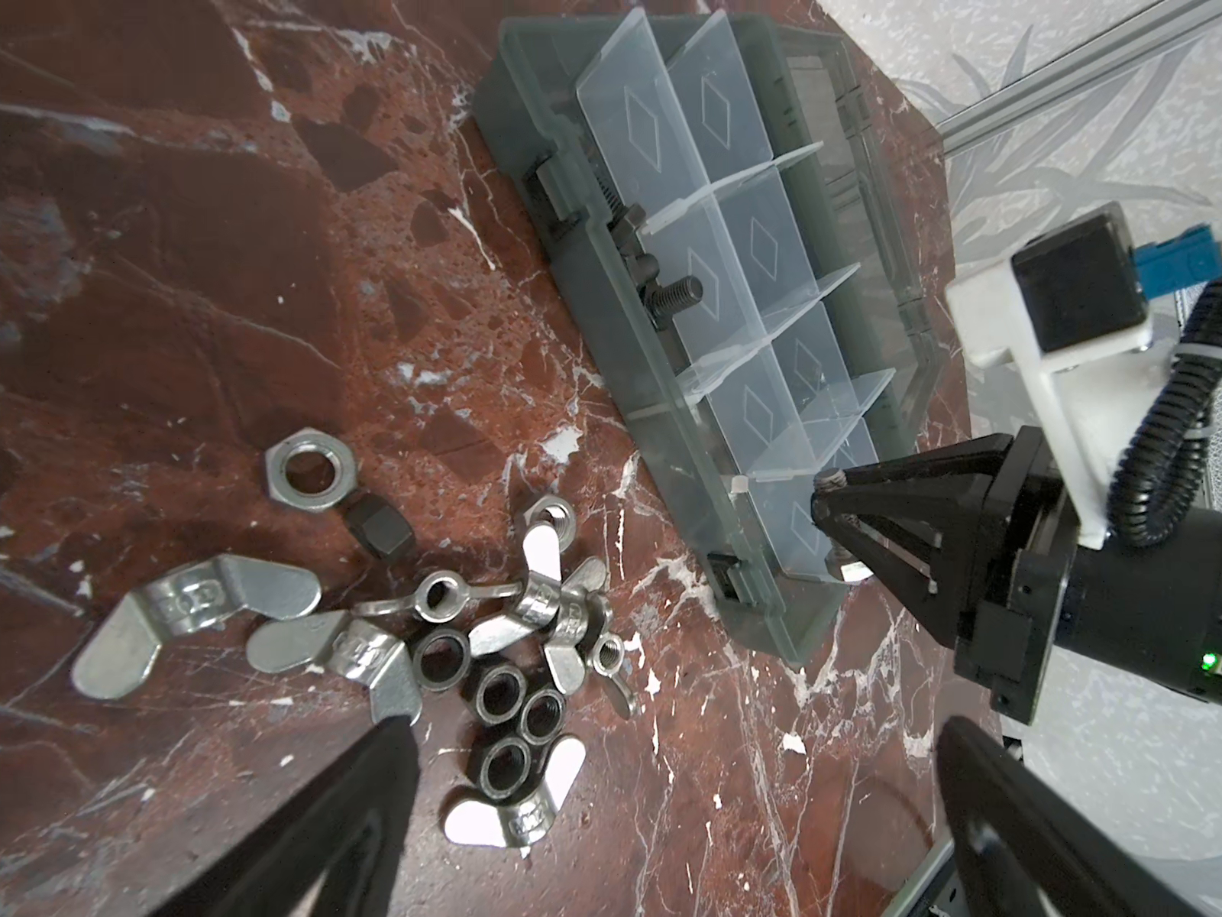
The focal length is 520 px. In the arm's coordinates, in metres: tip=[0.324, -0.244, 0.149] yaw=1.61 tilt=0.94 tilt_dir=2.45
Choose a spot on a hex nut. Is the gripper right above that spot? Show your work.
Hex nut: at (311, 441)
Going straight down, the gripper lands at: (432, 656)
Offset right in the picture ~ -0.044 m
Offset up in the picture ~ 0.068 m
Picture right, in the arm's axes = (cos(yaw), sin(yaw)) = (cos(1.61), sin(1.61)) = (-0.039, 0.999)
Picture up, in the arm's axes = (-sin(yaw), cos(yaw)) = (-0.999, -0.039)
Move = offset right * picture right + offset up * picture up = -0.044 * (-0.039, 0.999) + 0.068 * (-0.999, -0.039) = (-0.066, -0.047) m
New position = tip + move = (0.324, -0.244) + (-0.066, -0.047) = (0.258, -0.291) m
Distance to move = sqrt((-0.066)**2 + (-0.047)**2) = 0.081 m
Lined up (within 0.02 m)? 0.081 >= 0.02, so no
